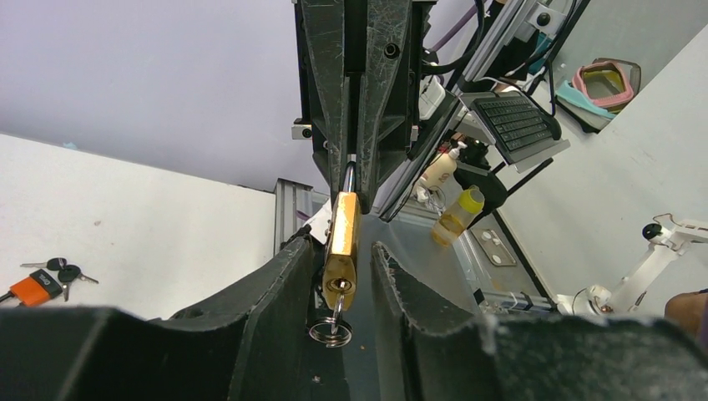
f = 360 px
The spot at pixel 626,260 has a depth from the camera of 2034 mm.
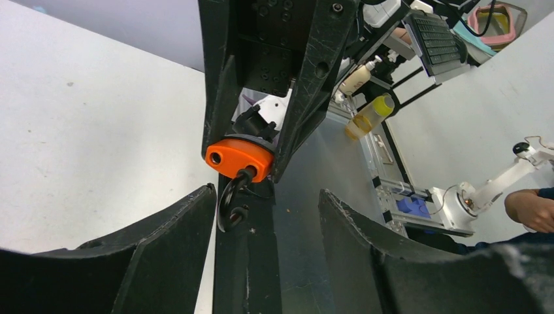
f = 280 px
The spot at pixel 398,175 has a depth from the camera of 2581 mm.
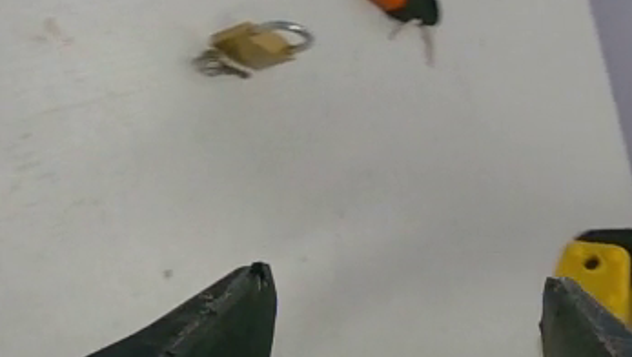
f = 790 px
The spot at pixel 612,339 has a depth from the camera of 101 mm.
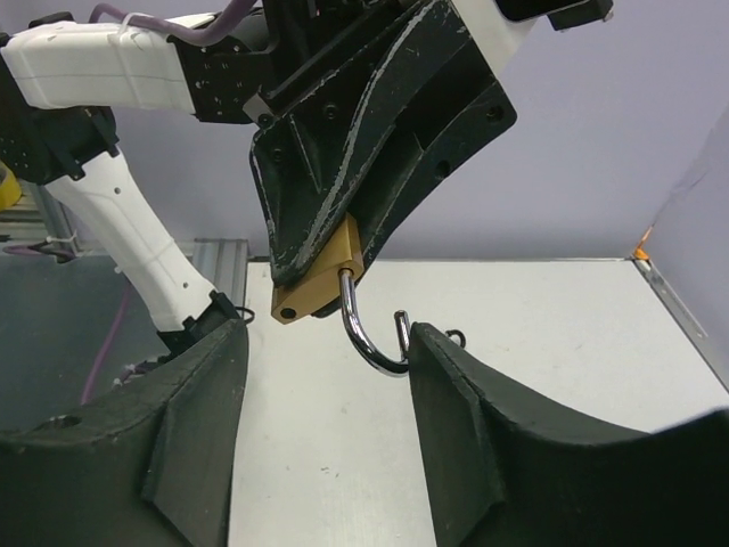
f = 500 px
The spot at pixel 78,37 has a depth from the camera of 343 mm.
